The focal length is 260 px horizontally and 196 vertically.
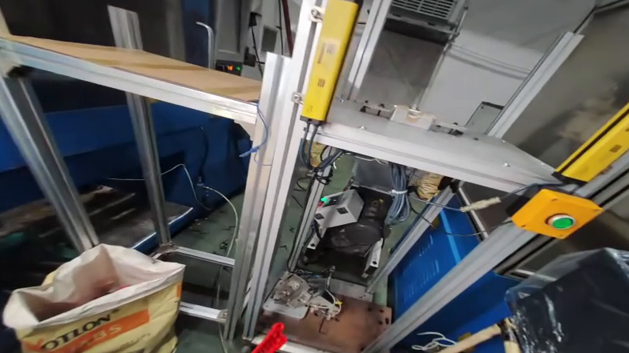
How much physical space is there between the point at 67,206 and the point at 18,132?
10.68 inches

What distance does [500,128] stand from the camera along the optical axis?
73.2 centimetres

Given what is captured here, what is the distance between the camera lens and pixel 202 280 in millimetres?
1475

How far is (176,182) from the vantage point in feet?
5.32

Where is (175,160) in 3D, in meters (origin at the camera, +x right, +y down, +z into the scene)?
(-0.679, -0.093, 1.403)

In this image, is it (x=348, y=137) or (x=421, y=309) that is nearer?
(x=348, y=137)

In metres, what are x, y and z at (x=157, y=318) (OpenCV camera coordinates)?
(-0.556, 0.667, 0.894)

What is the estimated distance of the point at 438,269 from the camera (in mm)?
1001

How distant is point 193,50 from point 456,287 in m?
1.38

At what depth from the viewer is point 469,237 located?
96.9cm

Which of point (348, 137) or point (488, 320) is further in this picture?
point (488, 320)

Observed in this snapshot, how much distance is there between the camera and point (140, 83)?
19.87 inches

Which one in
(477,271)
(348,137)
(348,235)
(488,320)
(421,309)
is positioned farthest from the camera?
(348,235)

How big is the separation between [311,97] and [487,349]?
1.09m

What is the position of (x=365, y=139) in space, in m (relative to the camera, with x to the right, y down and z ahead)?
(0.082, -0.073, 0.416)

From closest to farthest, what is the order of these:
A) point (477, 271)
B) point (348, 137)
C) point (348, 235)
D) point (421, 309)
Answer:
point (348, 137)
point (477, 271)
point (421, 309)
point (348, 235)

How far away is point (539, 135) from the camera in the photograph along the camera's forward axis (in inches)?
36.66

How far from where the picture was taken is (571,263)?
48.9cm

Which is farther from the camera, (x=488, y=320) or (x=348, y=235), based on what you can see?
(x=348, y=235)

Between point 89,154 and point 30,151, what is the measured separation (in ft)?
2.12

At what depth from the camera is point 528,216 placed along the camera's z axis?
1.142 ft

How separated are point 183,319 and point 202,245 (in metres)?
0.58

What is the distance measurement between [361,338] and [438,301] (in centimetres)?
67.0
